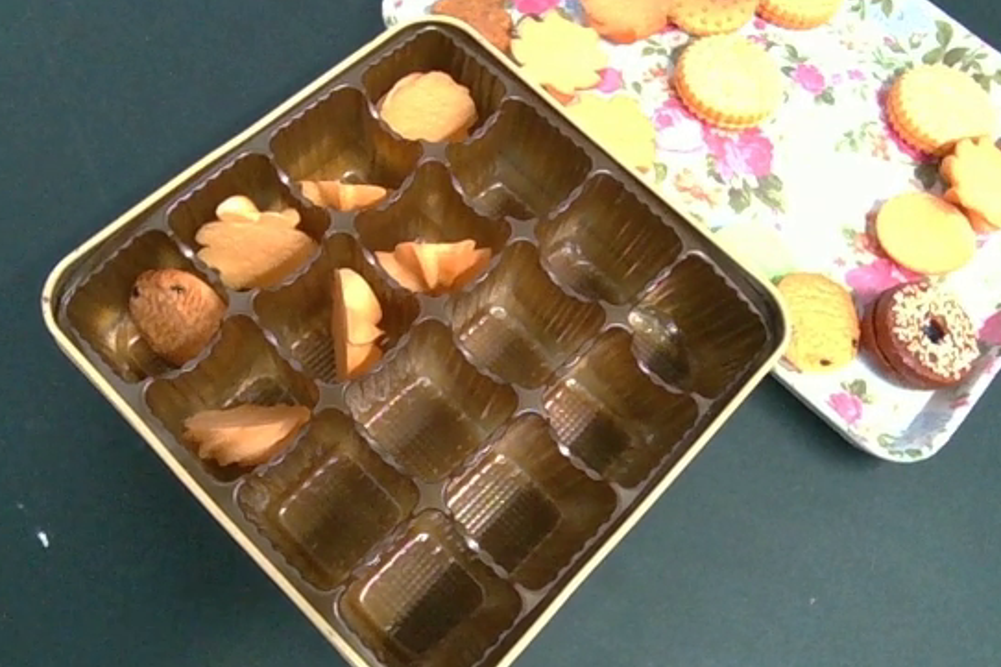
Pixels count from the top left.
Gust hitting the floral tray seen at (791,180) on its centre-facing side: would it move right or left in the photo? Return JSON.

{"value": "right"}

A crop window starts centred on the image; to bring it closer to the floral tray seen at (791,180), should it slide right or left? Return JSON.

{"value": "right"}

